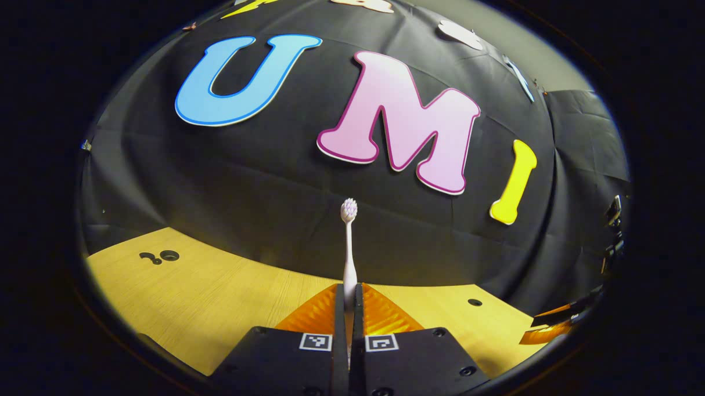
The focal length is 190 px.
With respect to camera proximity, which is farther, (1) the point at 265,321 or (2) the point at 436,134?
(2) the point at 436,134

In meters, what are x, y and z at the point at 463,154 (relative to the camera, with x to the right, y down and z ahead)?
(0.261, -0.118, 0.372)

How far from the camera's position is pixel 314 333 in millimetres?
67

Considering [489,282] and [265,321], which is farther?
[489,282]

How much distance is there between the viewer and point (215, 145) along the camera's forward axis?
28.9cm

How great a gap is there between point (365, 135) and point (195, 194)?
0.399m

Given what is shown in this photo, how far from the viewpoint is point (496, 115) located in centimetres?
37.1

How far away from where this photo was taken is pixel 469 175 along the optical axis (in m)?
0.389

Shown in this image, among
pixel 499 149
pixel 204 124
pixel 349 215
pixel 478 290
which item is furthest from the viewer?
pixel 478 290

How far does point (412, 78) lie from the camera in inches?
12.42

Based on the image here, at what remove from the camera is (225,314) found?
184 mm

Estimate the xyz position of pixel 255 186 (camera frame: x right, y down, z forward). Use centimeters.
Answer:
(-19.1, -2.7, 33.3)

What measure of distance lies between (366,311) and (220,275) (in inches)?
14.08

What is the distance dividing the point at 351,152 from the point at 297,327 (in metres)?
0.320

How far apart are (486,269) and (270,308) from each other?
686 millimetres

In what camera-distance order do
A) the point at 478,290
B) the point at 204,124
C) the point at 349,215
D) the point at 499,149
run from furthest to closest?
the point at 478,290 → the point at 499,149 → the point at 204,124 → the point at 349,215

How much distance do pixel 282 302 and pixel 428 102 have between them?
1.804ft

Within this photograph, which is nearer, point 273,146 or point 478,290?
point 273,146

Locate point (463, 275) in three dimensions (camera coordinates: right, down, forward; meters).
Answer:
(0.370, 0.290, 0.489)

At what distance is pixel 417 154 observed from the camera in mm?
357

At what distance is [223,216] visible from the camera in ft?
1.123

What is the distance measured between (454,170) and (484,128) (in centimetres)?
18.1

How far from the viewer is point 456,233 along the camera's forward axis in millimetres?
427
